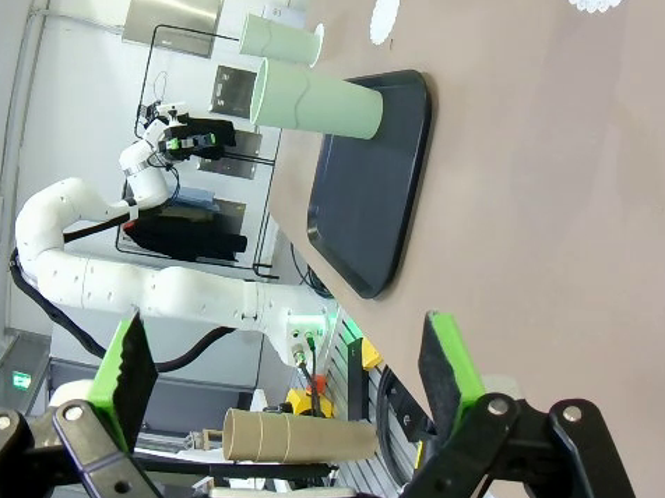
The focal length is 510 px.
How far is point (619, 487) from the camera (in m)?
0.063
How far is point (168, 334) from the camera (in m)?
4.408
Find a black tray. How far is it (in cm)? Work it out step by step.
Location: (366, 183)
Endpoints: (343, 276), (394, 73)
Span in the image = √((394 − 343)² + (276 − 73)²) = 209 px
Actual span ≈ 26.4 cm
Depth = focal length × actual span ÷ span in the image = 510 × 26.4 ÷ 209 = 64.4 cm
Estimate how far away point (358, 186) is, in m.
0.668
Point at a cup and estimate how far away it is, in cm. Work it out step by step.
Location: (295, 96)
Endpoints: (313, 130), (321, 74)
Span in the image = √((321 − 313)² + (130 − 74)²) = 57 px
Actual span ≈ 7.1 cm
Depth = focal length × actual span ÷ span in the image = 510 × 7.1 ÷ 57 = 63.5 cm
